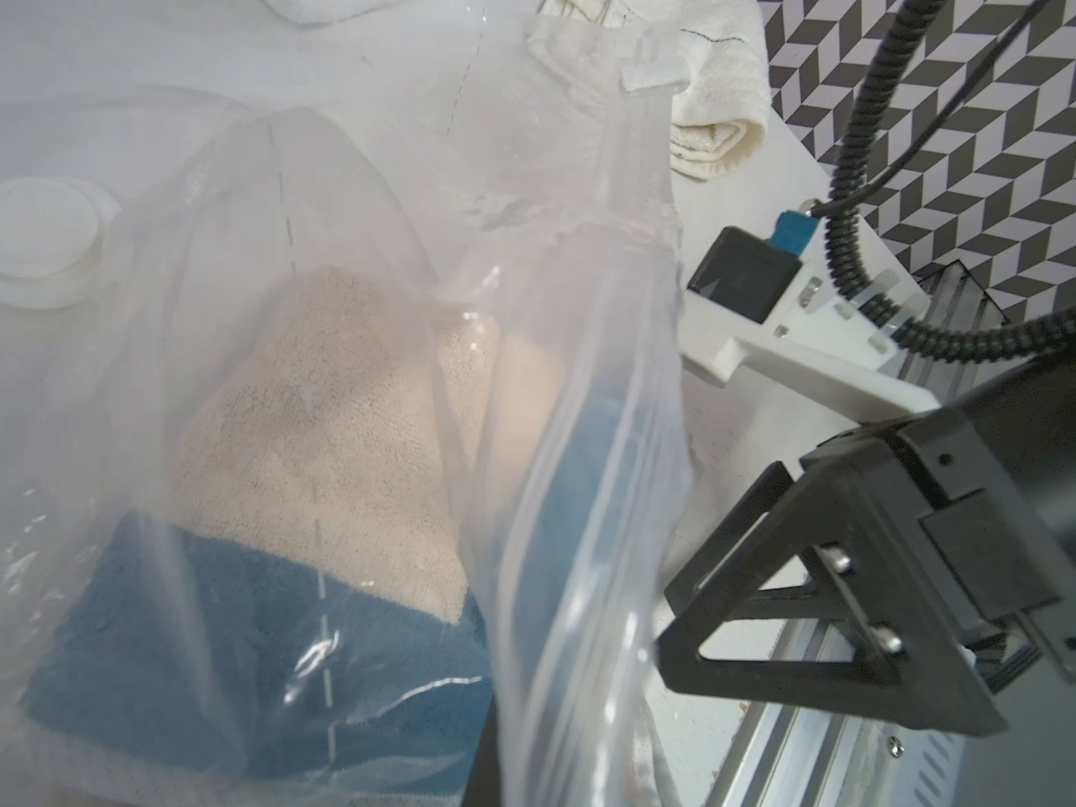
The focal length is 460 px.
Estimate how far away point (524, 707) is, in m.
0.08
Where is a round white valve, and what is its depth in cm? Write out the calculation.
Location: (26, 240)
Edges: (11, 307), (52, 178)
Size in the image = sqrt((52 - 11)^2 + (307 - 178)^2) = 135 px
True size ≈ 5.2 cm
Depth = focal length * true size / size in the image = 460 * 5.2 / 135 = 17.7 cm
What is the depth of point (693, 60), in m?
0.34
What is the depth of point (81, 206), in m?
0.18
